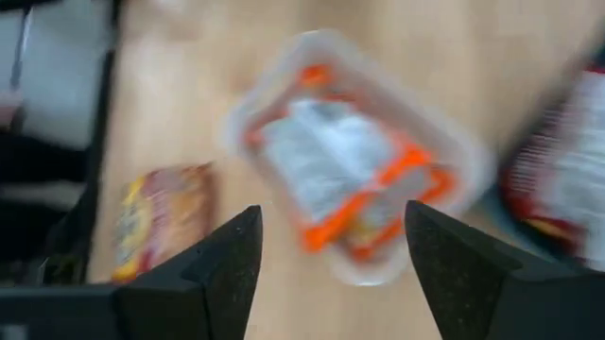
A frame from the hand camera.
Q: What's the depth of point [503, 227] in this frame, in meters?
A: It's about 0.228 meters away.
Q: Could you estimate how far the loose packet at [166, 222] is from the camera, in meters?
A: Estimated at 0.343 meters.
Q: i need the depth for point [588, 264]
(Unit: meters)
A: Somewhere near 0.198 meters.
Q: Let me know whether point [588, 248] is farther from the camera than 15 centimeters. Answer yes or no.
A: yes
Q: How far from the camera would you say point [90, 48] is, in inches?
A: The depth is 17.1 inches.
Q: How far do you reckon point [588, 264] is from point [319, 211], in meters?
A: Around 0.185 meters, point to point.
